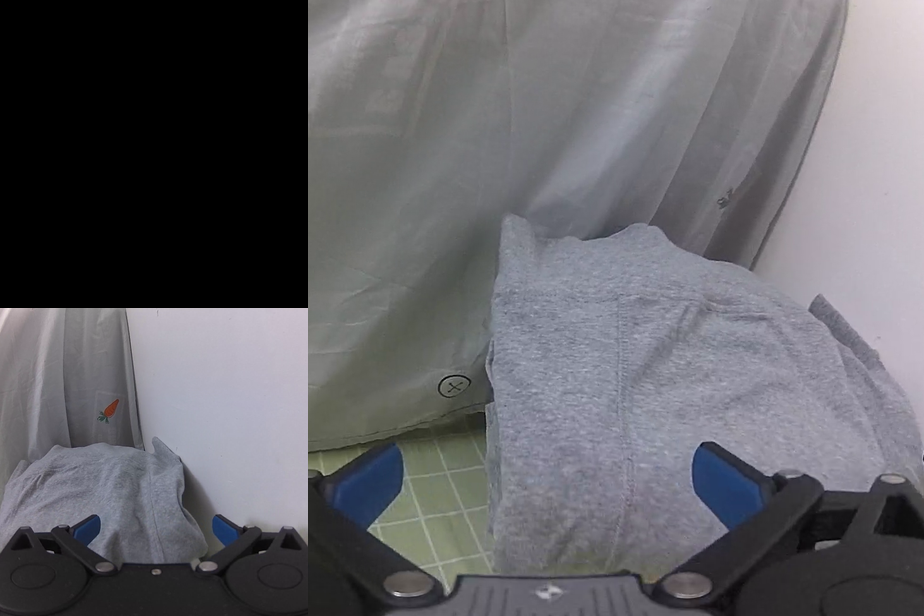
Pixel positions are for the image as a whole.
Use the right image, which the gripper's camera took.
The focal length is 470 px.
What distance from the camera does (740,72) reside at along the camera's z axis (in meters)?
0.365

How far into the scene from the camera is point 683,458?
0.728 ft

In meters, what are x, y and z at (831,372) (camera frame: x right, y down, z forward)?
(0.163, 0.045, 0.325)

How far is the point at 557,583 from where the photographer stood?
2.35 inches

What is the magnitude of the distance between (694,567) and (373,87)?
0.951 feet

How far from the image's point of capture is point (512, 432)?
0.217 m

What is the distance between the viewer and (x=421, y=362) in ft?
1.158

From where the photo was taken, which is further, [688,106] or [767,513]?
[688,106]

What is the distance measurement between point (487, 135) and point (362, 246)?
114mm

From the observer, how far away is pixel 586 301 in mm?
275

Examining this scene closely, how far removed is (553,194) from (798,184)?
28.1cm

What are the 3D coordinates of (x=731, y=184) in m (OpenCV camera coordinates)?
(0.113, -0.118, 0.433)

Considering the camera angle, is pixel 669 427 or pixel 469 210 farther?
pixel 469 210

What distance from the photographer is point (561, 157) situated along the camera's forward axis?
32.9 cm

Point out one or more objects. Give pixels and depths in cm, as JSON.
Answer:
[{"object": "folded heather-grey garment", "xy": [649, 382], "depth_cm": 25.9}]

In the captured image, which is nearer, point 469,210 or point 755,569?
point 755,569

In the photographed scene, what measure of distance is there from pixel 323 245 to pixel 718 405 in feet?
0.892

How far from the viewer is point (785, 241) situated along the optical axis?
487mm
